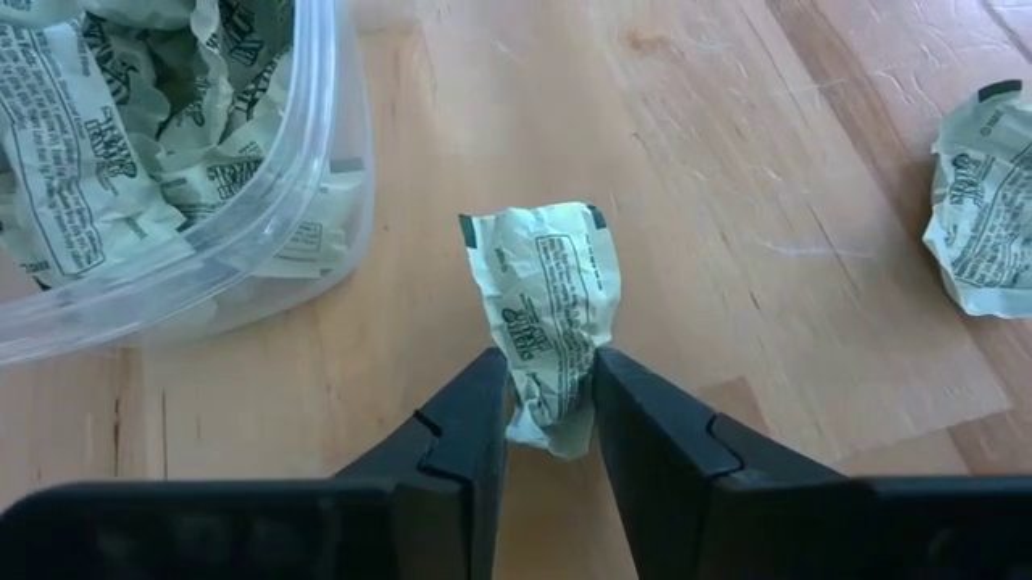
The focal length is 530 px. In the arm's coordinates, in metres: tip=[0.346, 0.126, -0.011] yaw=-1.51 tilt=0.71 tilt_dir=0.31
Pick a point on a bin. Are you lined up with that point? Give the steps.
Bin: at (178, 178)
Going straight down, the gripper lands at: (564, 376)
Error right in the image ~ -0.073 m
Error up in the image ~ 0.035 m
Image right, in the arm's axes = (cos(yaw), sin(yaw)) = (cos(-1.51), sin(-1.51)) = (0.061, -0.998)
Image up, in the arm's axes = (-sin(yaw), cos(yaw)) = (0.998, 0.061)
Move = error right * image right + error up * image up = -0.073 * (0.061, -0.998) + 0.035 * (0.998, 0.061) = (0.030, 0.075) m
New position = tip + move = (0.346, 0.126) + (0.030, 0.075) = (0.376, 0.201) m
Distance to move = sqrt(0.030**2 + 0.075**2) = 0.081 m
Lined up (within 0.02 m)? 0.081 >= 0.02, so no
